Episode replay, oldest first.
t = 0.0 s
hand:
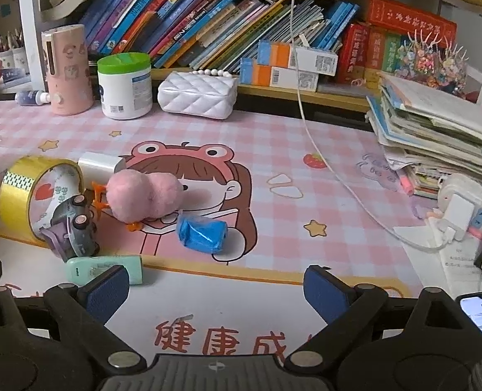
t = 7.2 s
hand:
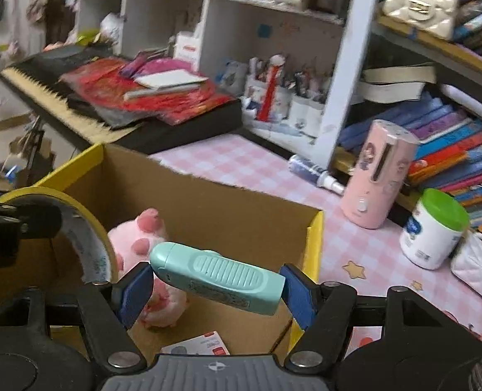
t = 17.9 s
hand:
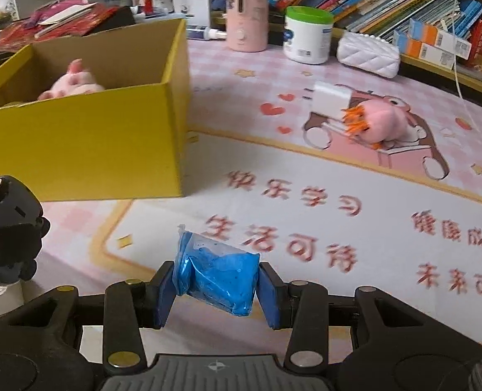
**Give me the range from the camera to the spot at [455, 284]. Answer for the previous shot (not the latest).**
The spot at [455, 284] sits about 41.3 cm away.

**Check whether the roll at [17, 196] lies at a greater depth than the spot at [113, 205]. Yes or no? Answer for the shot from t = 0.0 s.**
No

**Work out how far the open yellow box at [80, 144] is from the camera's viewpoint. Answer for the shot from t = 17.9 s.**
The open yellow box at [80, 144] sits about 23.7 cm away.

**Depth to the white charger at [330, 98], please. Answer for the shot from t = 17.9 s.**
I'd say 39.1 cm.

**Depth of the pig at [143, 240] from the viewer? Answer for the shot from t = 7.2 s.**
Its depth is about 26.4 cm.

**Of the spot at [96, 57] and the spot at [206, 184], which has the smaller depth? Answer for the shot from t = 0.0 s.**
The spot at [206, 184] is nearer the lens.

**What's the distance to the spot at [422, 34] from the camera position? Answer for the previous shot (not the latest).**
Approximately 40.1 cm.

